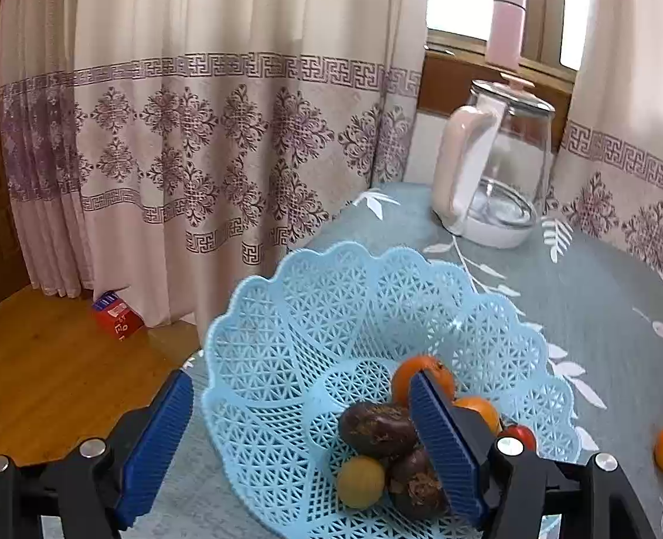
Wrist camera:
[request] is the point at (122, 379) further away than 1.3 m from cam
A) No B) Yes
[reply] A) No
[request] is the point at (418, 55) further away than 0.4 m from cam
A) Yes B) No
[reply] A) Yes
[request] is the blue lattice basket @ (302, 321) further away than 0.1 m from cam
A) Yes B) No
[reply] A) Yes
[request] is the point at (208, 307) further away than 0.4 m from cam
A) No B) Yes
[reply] B) Yes
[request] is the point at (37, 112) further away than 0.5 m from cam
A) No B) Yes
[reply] B) Yes
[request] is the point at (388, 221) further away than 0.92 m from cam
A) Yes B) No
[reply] B) No
